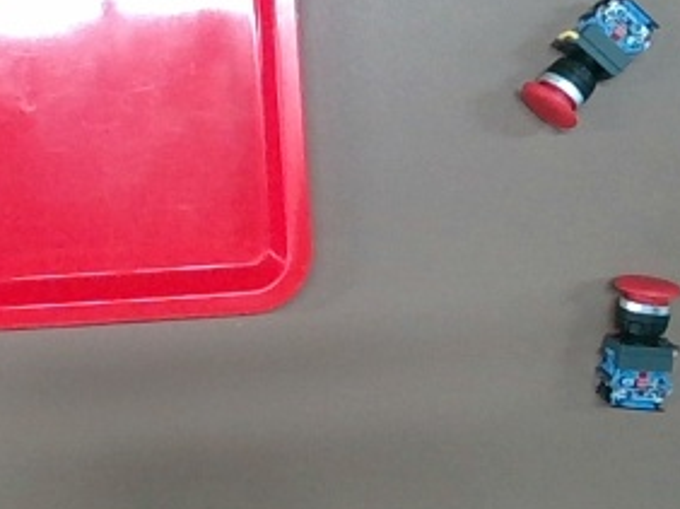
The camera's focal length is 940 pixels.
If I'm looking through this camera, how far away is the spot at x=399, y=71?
57.4cm
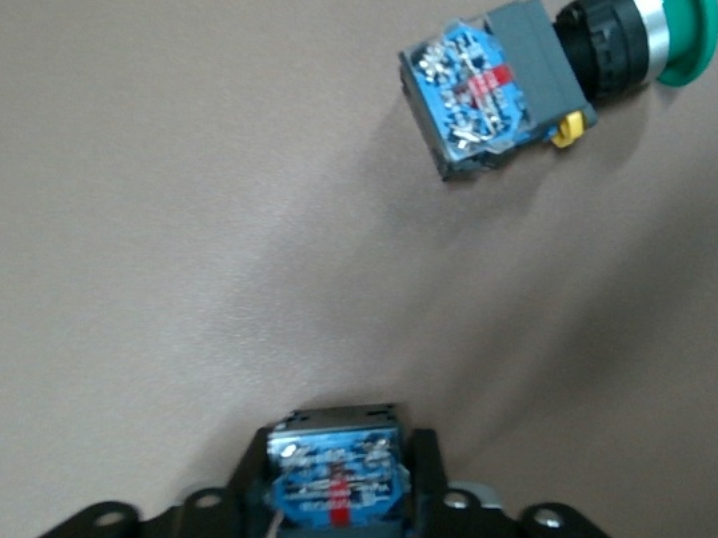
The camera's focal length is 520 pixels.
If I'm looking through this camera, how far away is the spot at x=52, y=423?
16.0cm
